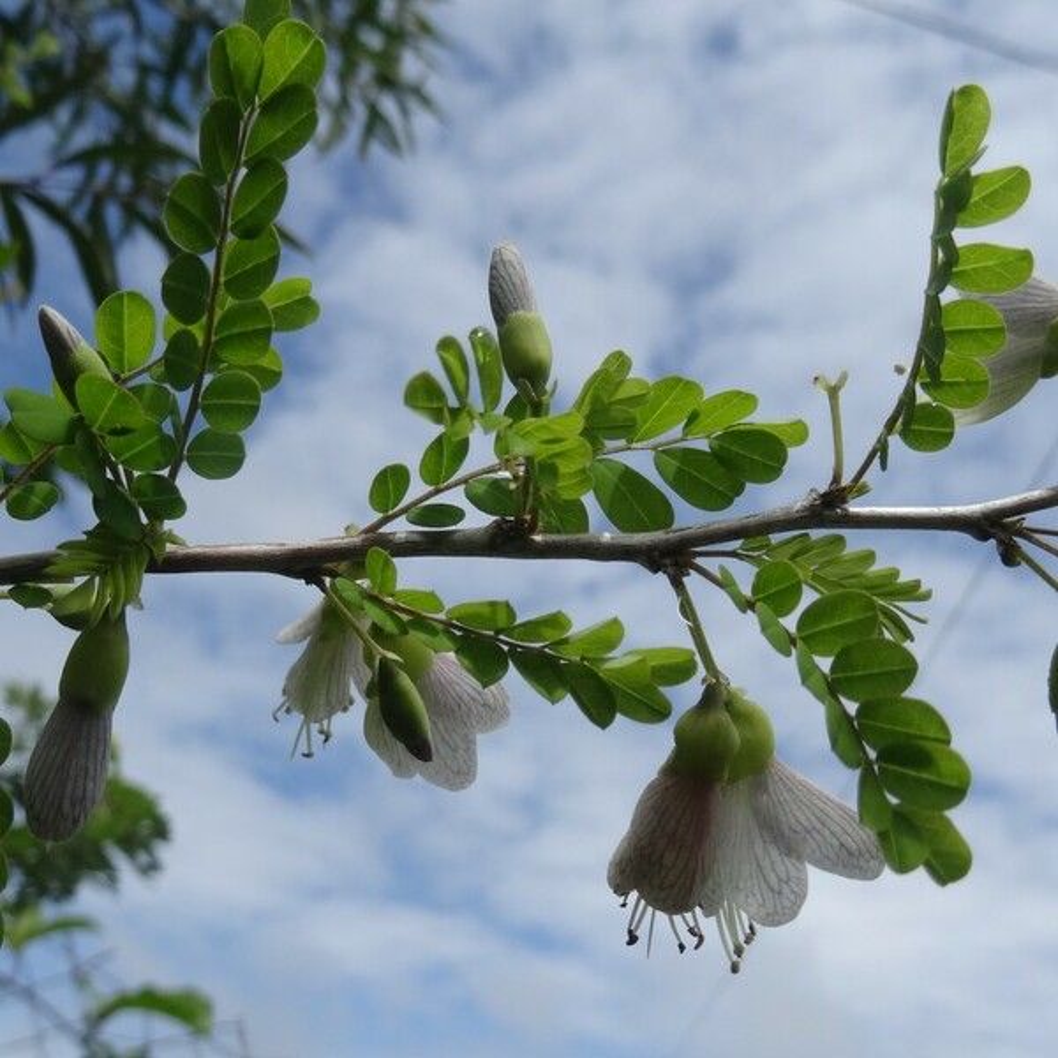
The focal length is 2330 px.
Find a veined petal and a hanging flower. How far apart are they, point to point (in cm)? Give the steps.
Veined petal: at (667, 843), depth ≈ 37.5 cm
Hanging flower: at (732, 836), depth ≈ 38.1 cm
Gap in the image plane ≈ 1.1 cm
Depth gap = 38.1 - 37.5 = 0.6 cm
Total distance = sqrt(gap in the image plane^2 + depth gap^2) = sqrt(1.1^2 + 0.6^2) = 1.3 cm
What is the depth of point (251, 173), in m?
0.351
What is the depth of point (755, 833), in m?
0.385
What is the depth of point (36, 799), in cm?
35.2
